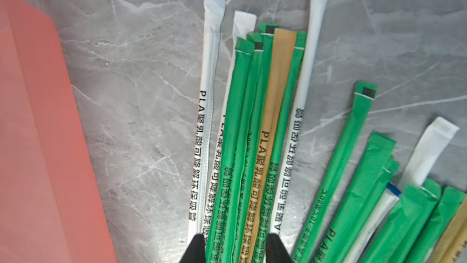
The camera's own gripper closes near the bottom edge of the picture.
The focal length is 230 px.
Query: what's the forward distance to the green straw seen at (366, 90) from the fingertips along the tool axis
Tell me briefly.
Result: 8.1cm more.
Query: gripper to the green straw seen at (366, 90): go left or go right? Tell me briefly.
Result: right
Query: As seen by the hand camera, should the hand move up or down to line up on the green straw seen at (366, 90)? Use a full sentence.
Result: Head up to aim at the green straw seen at (366, 90).
